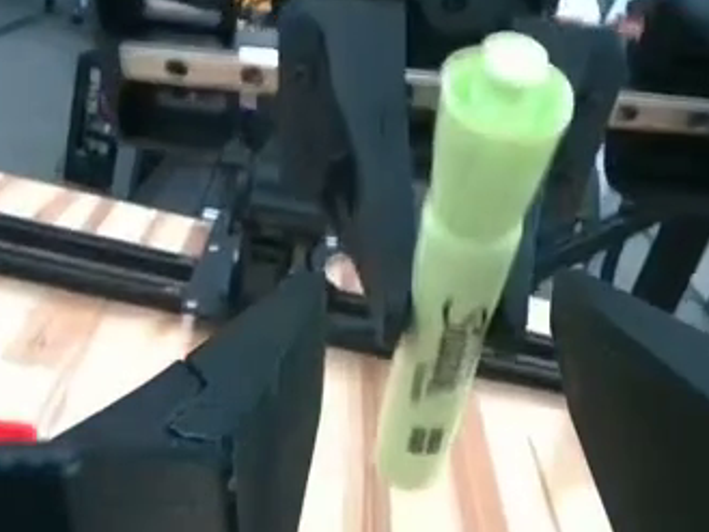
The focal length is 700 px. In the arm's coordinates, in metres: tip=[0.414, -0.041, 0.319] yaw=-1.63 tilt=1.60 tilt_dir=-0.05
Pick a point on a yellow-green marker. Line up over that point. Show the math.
Yellow-green marker: pixel (503, 115)
Where the gripper would land: (446, 307)
Error right in the image ~ -0.001 m
Error up in the image ~ -0.006 m (as if seen from straight overhead; perspective puts the point's pixel above the landing spot)
Image right, in the arm's axes = (cos(yaw), sin(yaw)) = (cos(-1.63), sin(-1.63)) = (-0.059, -0.998)
Image up, in the arm's axes = (-sin(yaw), cos(yaw)) = (0.998, -0.059)
Move = error right * image right + error up * image up = -0.001 * (-0.059, -0.998) + (-0.006) * (0.998, -0.059) = (-0.006, 0.001) m
New position = tip + move = (0.414, -0.041) + (-0.006, 0.001) = (0.408, -0.040) m
Length of the move = sqrt((-0.006)**2 + 0.001**2) = 0.006 m
Lined up already (within 0.02 m)? 0.006 < 0.02, so yes
